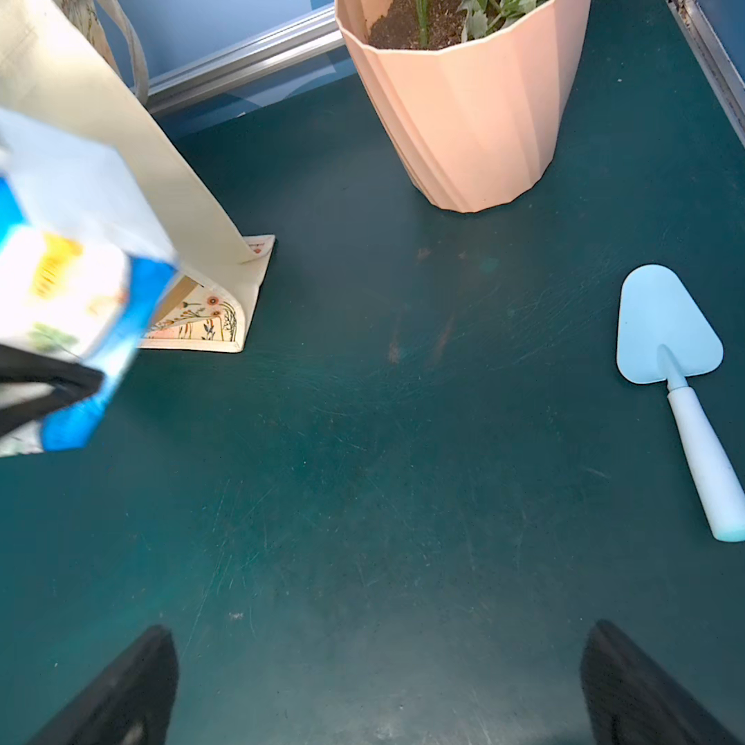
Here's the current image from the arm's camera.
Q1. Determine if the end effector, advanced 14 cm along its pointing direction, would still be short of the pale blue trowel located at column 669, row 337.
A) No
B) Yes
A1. B)

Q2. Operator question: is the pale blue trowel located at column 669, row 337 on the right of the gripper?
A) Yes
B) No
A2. A)

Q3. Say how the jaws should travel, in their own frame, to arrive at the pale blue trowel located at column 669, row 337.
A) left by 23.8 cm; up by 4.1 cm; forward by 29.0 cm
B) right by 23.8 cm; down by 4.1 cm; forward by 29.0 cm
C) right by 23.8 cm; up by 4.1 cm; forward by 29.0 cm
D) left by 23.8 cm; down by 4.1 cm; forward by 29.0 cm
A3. B)

